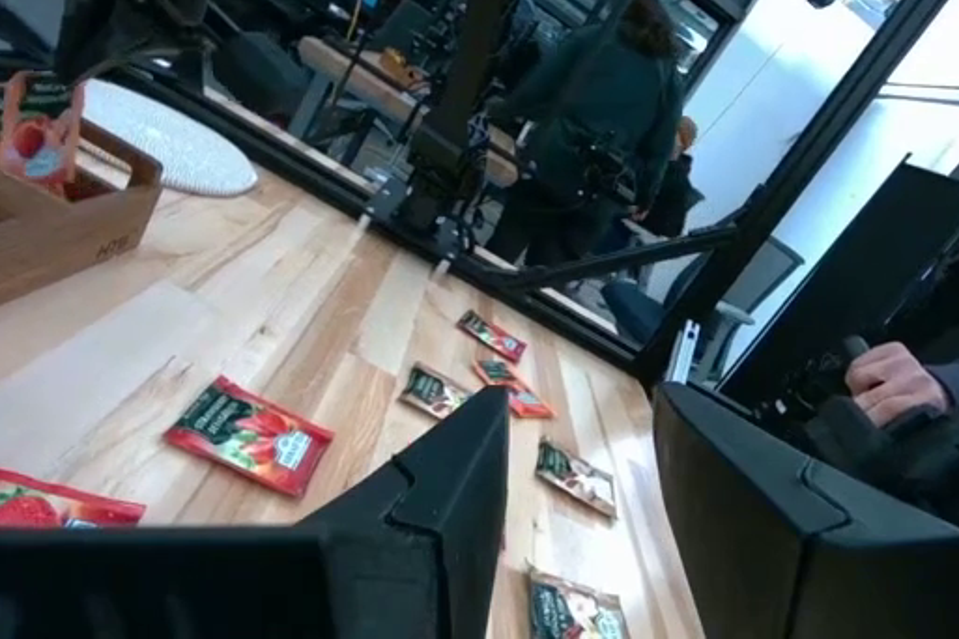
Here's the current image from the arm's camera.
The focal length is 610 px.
The lateral move that lines the hand up with the red sachet @ (x=238, y=430) is 6.7 in left.
The up/down offset of the red sachet @ (x=238, y=430) from the tool axis, in the gripper's frame, is 4.7 in down.
The gap from the gripper tips to the wooden tray @ (x=17, y=238) is around 12.9 in.
Seen from the camera, the red sachet @ (x=238, y=430) lies at a depth of 12.9 in.
